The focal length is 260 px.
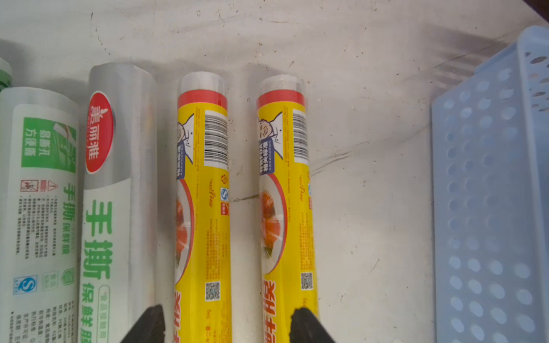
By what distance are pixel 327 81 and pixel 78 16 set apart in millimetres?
237

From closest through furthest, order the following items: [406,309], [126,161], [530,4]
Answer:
[126,161]
[406,309]
[530,4]

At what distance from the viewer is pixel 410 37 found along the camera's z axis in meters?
0.304

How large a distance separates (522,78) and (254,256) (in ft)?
0.752

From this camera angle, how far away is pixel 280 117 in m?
0.200

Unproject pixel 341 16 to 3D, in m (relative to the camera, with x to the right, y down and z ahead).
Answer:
(0.066, -0.150, 0.285)

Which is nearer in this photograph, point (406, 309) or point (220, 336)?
point (220, 336)

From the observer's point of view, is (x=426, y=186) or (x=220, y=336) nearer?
(x=220, y=336)

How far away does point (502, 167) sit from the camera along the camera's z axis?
0.717 ft

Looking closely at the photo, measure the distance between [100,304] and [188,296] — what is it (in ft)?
0.170

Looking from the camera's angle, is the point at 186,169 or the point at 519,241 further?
the point at 519,241

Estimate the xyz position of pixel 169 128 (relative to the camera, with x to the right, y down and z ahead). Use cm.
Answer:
(-9.1, -3.5, 21.0)

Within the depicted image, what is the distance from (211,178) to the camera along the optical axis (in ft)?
0.578

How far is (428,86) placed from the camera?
11.66 inches

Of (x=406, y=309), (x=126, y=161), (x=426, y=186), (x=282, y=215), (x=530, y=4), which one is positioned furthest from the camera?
(x=530, y=4)

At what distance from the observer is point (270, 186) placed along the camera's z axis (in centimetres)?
19.2

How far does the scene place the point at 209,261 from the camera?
0.165 meters

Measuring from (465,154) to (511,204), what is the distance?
0.052 m

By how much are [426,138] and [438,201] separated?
5.9 centimetres

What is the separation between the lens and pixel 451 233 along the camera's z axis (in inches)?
9.68

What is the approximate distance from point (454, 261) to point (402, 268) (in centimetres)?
3.8

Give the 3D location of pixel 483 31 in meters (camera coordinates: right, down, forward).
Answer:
(0.229, -0.147, 0.335)

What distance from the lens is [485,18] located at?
0.341 meters
